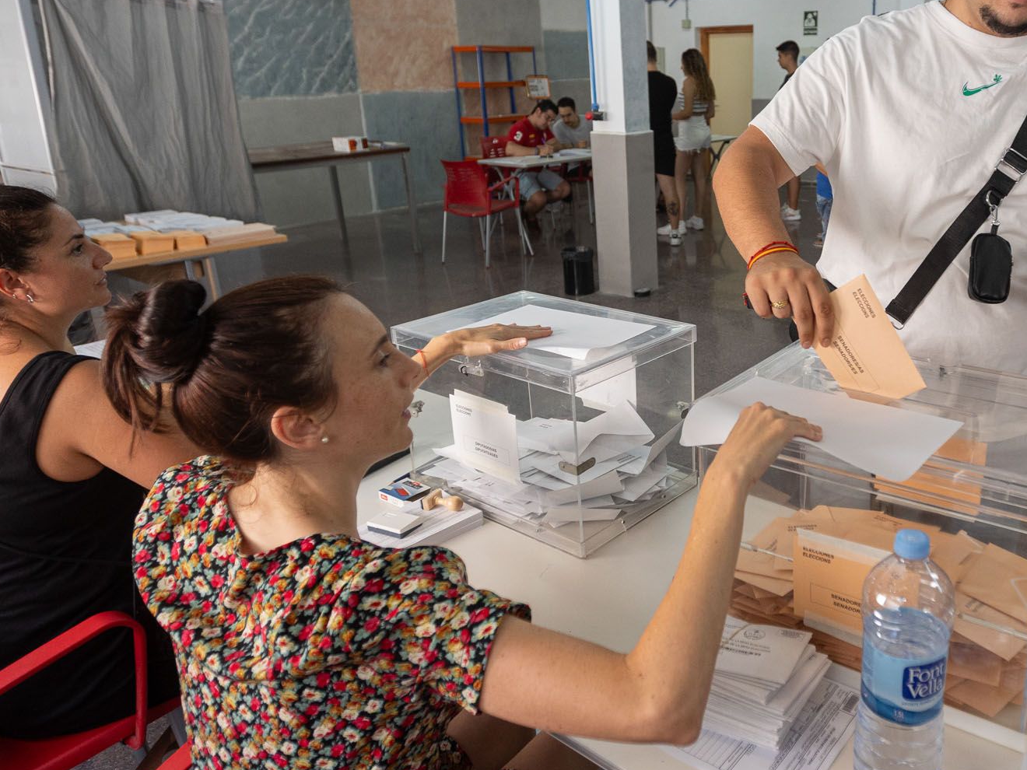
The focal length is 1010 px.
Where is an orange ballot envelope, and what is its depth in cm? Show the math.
Pixel: (867, 345)
Edges: (839, 287), (893, 397)
Size in the image = sqrt((893 - 839)^2 + (397 - 287)^2) = 123 px
True size ≈ 12.8 cm
Distance = focal length * true size / size in the image = 1010 * 12.8 / 123 = 105.1 cm
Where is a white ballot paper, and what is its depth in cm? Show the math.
Pixel: (838, 423)
Edges: (695, 405), (945, 441)
Size in the image = sqrt((945 - 695)^2 + (441 - 405)^2) = 253 px
True size ≈ 28.0 cm
Distance = focal length * true size / size in the image = 1010 * 28.0 / 253 = 111.8 cm
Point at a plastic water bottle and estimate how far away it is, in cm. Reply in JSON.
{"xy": [902, 684], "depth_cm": 88.2}
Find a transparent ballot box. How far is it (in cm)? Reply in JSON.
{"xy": [951, 498], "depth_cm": 102.7}
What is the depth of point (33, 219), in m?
1.573
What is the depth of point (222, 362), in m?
1.014
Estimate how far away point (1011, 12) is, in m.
1.342
